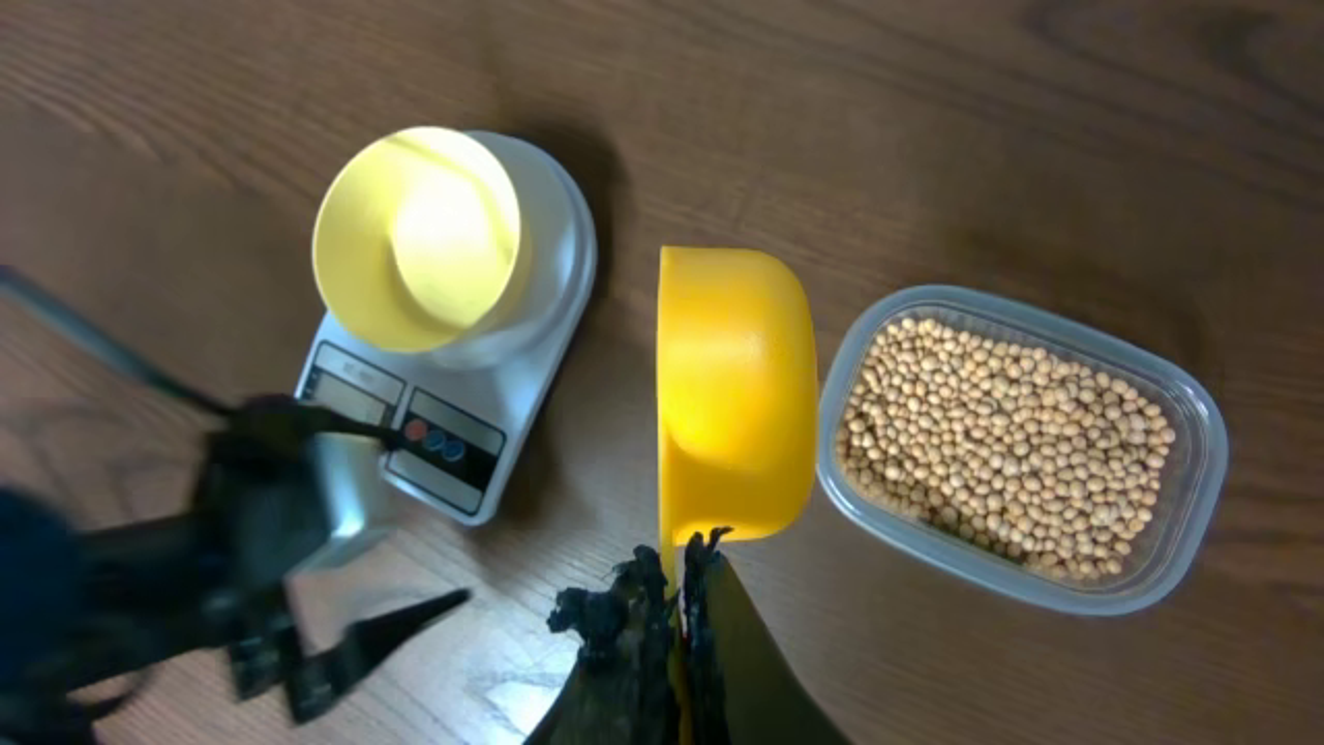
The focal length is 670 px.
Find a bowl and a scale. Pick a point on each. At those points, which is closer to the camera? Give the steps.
Bowl: at (981, 313), depth ≈ 30.5 cm
Scale: at (458, 394), depth ≈ 39.8 cm
Compare the depths: 30.5 < 39.8
Answer: bowl
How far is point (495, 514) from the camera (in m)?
0.408
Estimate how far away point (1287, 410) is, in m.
0.332
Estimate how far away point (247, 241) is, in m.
0.465
